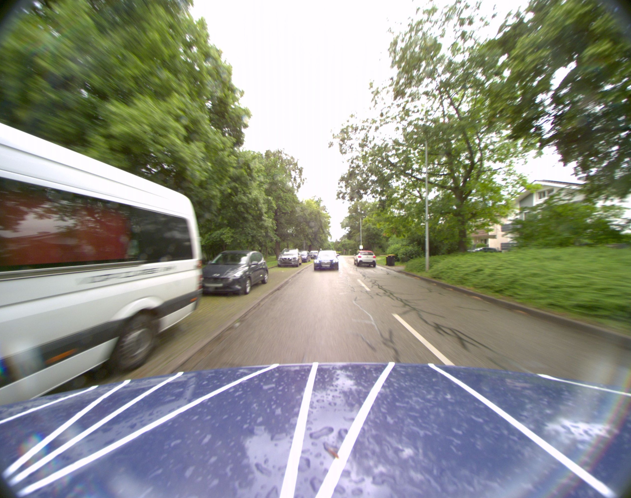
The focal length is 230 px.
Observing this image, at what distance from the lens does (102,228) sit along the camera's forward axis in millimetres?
2615

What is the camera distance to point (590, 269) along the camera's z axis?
606 cm

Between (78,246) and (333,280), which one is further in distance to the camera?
(333,280)

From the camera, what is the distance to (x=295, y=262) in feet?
61.8

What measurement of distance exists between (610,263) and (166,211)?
11171mm

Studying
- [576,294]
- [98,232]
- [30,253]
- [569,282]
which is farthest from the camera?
[569,282]

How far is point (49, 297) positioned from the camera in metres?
1.97

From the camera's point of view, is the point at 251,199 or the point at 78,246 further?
the point at 251,199

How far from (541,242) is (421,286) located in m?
5.68

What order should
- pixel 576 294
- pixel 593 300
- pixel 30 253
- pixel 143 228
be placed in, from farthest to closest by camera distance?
1. pixel 576 294
2. pixel 593 300
3. pixel 143 228
4. pixel 30 253

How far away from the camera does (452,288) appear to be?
9.23 meters

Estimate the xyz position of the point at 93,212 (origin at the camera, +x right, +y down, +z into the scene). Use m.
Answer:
(-2.39, -0.39, 2.44)

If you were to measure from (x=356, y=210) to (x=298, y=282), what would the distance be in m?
54.7

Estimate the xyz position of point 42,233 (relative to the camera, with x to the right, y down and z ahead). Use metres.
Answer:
(-2.45, -0.14, 2.04)

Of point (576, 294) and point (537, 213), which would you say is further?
point (537, 213)

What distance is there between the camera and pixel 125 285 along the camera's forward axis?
2.72 m

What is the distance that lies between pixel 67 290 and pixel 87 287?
0.16m

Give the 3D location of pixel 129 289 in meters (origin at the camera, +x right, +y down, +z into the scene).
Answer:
(-2.28, 0.50, 2.77)

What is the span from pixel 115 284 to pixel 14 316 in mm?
871

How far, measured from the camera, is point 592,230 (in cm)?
1131

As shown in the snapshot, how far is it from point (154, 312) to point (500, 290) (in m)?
9.06

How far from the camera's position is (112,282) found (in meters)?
2.55

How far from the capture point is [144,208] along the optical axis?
10.4 ft
